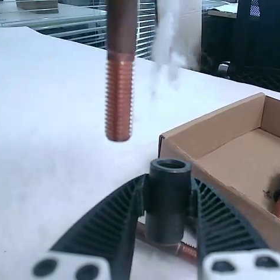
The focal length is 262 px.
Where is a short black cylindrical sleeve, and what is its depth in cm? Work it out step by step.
Position in the image: (168, 201)
Opposite edges: (161, 245), (172, 158)
Apparent size = √((172 - 161)² + (245 - 158)²) = 88 px
Real size ≈ 4.2 cm
Distance from the camera = focal length × real size / apparent size = 262 × 4.2 / 88 = 12.5 cm
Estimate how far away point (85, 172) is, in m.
0.232
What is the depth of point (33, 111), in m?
0.325
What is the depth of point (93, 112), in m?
0.335
